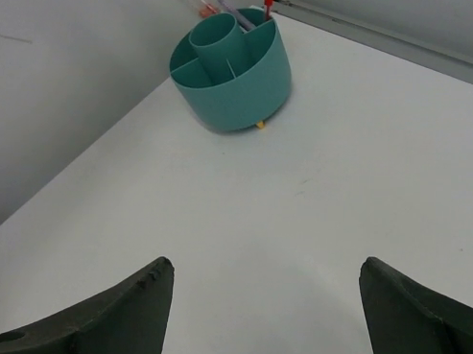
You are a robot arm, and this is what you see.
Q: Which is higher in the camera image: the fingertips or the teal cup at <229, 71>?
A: The teal cup at <229, 71>
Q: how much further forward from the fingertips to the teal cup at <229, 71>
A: Around 0.350 meters
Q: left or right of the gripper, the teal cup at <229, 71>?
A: Left
